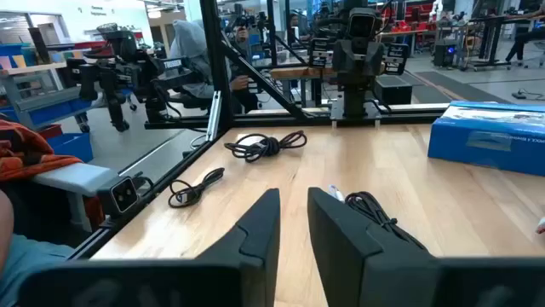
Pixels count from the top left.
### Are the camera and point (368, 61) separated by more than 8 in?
Yes

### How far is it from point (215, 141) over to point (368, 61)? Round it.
16 in

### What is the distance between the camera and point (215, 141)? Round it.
28 in

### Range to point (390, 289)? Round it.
2 in

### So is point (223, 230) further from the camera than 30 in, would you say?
No

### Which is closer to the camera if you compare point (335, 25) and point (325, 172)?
Point (325, 172)

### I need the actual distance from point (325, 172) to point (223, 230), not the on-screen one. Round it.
8 in

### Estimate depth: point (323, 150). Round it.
23 in

